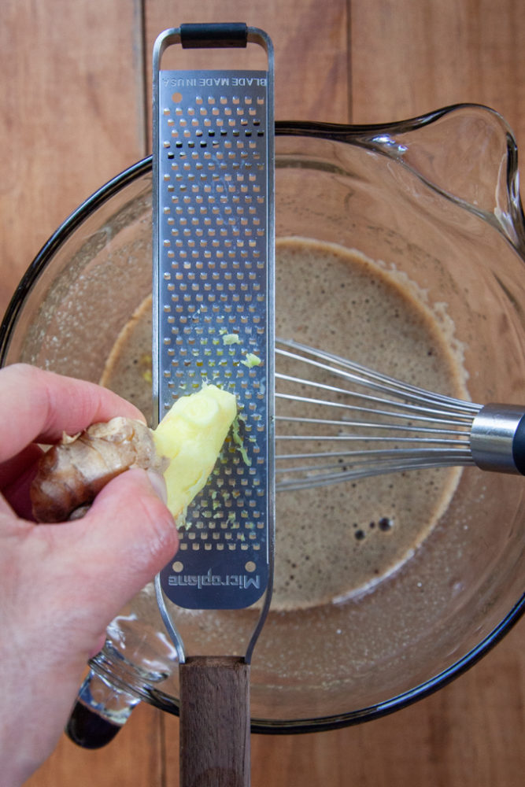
Looking through the camera, the ginger root near (136,449) is about 29 cm away.
The distance from the camera to the microplane grater comes out to 33 cm.
The ginger root near (136,449) is approximately 3 cm in width.
In camera coordinates, the grater metal frame has a depth of 33 cm.
The estimated width of the grater metal frame is 4 cm.
A gripper closing on the microplane grater needs an opening of about 4 cm.
Based on the photo, the length of the black rubber grip on grater top is estimated at 2 cm.
